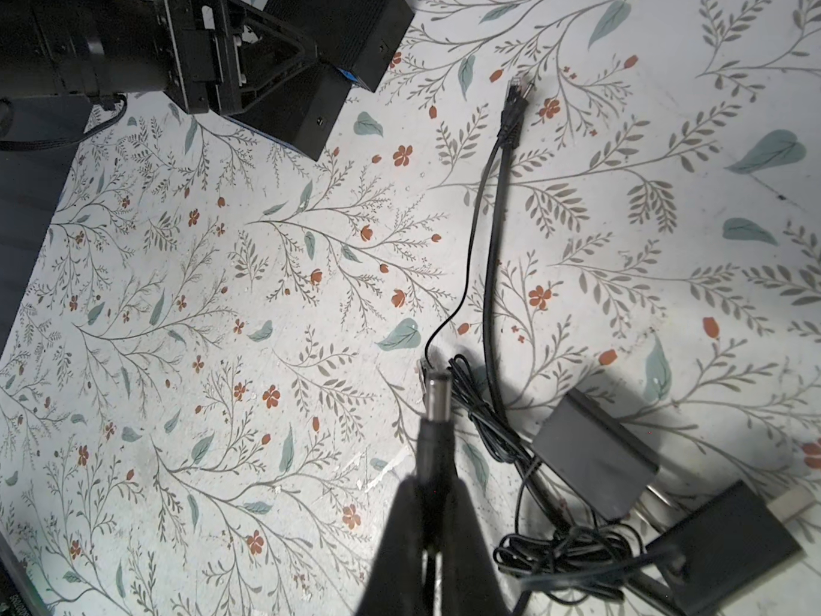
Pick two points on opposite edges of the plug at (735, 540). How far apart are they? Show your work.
True span ≈ 7.4 cm
Edges: (669, 585), (809, 492)
Span in the image = √((809 - 669)² + (585 - 492)²) = 168 px
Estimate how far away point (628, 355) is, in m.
0.214
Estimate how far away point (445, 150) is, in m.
0.287
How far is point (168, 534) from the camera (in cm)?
33.4
